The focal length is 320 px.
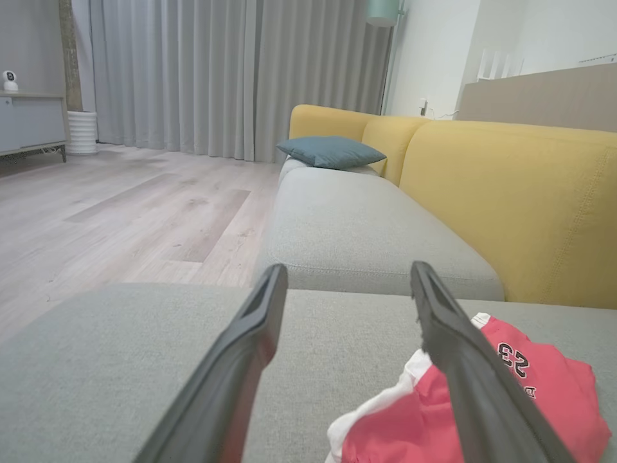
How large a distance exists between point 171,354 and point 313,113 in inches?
107.63

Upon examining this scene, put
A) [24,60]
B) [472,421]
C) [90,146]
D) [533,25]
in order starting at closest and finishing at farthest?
[472,421] < [533,25] < [24,60] < [90,146]

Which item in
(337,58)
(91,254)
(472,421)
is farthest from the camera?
(337,58)

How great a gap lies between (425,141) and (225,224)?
108.3 centimetres

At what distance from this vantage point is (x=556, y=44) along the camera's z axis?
132.4 cm

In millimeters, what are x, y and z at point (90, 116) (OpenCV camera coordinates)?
(-1863, -988, 2927)

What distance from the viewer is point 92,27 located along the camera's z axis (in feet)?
10.96

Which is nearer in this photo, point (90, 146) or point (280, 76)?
point (90, 146)

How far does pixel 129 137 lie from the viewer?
370.7cm

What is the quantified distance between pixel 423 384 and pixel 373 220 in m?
0.59

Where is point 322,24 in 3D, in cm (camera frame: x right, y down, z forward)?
(14.9, -214.8, 331.1)

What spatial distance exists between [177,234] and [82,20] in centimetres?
305.8

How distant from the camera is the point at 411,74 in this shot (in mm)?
2605

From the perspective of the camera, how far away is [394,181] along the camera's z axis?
5.648 ft

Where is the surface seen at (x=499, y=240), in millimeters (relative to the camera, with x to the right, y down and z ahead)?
(487, 21, 749)

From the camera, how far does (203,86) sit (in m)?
3.52

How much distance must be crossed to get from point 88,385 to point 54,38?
11.649ft

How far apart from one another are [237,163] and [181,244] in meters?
2.20

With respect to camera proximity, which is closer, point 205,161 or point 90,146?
point 90,146

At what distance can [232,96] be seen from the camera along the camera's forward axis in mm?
3550

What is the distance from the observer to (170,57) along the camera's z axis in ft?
11.27

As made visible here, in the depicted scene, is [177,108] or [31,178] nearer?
[31,178]

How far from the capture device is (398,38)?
3.10 m
